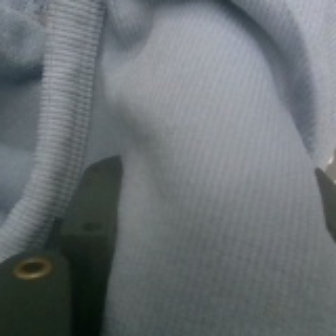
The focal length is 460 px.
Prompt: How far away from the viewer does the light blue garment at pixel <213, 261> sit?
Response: It's about 72 millimetres away.

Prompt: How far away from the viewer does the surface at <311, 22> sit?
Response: It's about 90 millimetres away.

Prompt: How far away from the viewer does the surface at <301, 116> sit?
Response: It's about 96 millimetres away.

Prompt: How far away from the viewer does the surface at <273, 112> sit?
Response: It's about 88 millimetres away.

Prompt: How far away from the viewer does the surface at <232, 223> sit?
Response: It's about 74 millimetres away.

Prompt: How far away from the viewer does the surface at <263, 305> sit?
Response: It's about 69 millimetres away.

